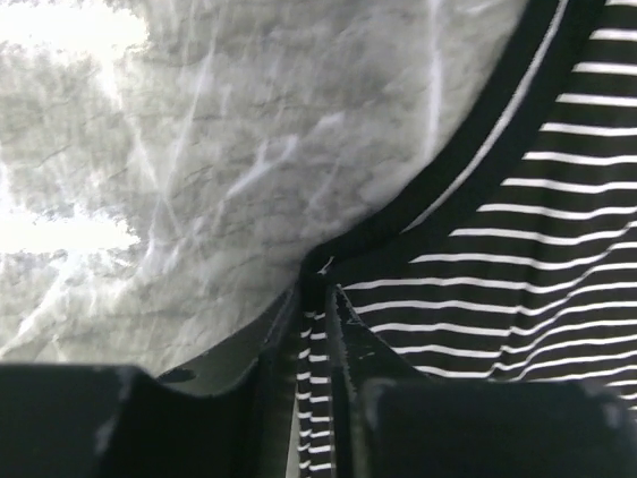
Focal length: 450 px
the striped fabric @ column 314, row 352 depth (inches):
6.5
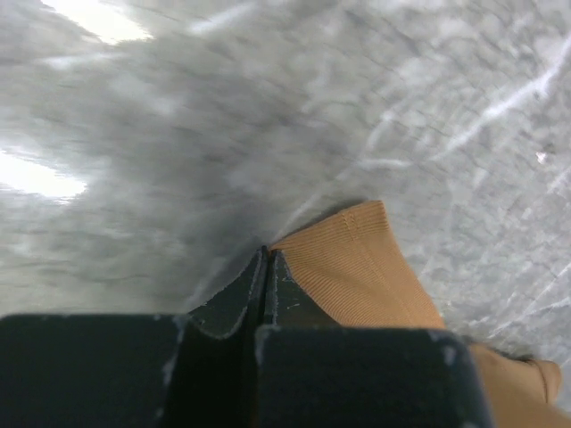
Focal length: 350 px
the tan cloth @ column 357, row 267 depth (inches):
6.6
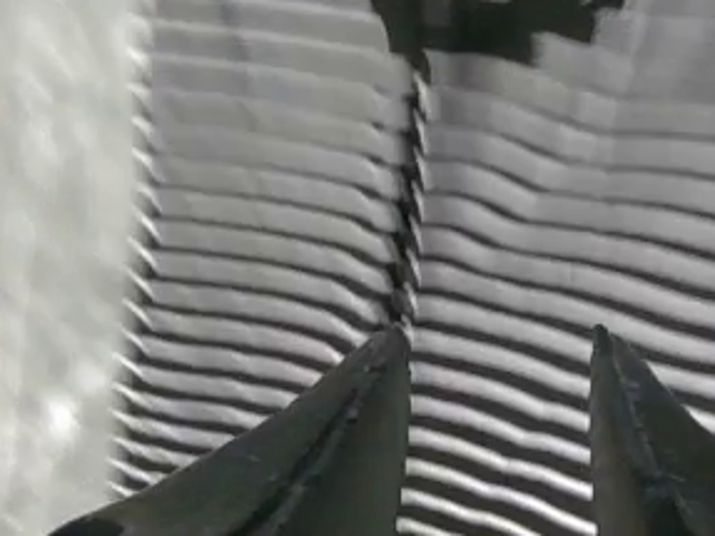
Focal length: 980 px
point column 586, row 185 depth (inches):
9.8
